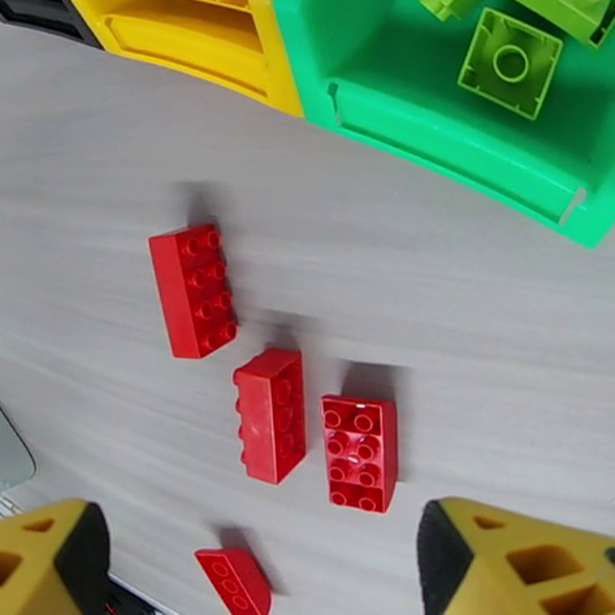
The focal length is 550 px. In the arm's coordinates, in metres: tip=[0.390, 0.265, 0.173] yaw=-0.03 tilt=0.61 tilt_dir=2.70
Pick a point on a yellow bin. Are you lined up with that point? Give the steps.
Yellow bin: at (144, 34)
Where the gripper would land, going straight down: (479, 297)
Offset right in the image ≈ -0.142 m
Offset up in the image ≈ 0.113 m
Image right, in the arm's axes = (cos(yaw), sin(yaw)) = (cos(-0.03), sin(-0.03)) = (1.000, -0.030)
Image up, in the arm's axes = (-sin(yaw), cos(yaw)) = (0.030, 1.000)
Move = offset right × image right + offset up × image up = -0.142 × (1.000, -0.030) + 0.113 × (0.030, 1.000) = (-0.139, 0.117) m
Goal = tip + move = (0.390, 0.265) + (-0.139, 0.117) = (0.251, 0.382) m
Length of the move = √((-0.139)² + 0.117²) = 0.182 m
Lined up (within 0.02 m)? 0.182 ≥ 0.02, so no
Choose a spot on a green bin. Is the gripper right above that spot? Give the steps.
Green bin: at (367, 40)
Where the gripper would land, going straight down: (479, 297)
Offset right in the image ≈ -0.044 m
Offset up in the image ≈ 0.103 m
Image right, in the arm's axes = (cos(yaw), sin(yaw)) = (cos(-0.03), sin(-0.03)) = (1.000, -0.030)
Image up, in the arm's axes = (-sin(yaw), cos(yaw)) = (0.030, 1.000)
Move = offset right × image right + offset up × image up = -0.044 × (1.000, -0.030) + 0.103 × (0.030, 1.000) = (-0.041, 0.104) m
Goal = tip + move = (0.390, 0.265) + (-0.041, 0.104) = (0.349, 0.369) m
Length of the move = √((-0.041)² + 0.104²) = 0.112 m
Lined up (within 0.02 m)? 0.112 ≥ 0.02, so no
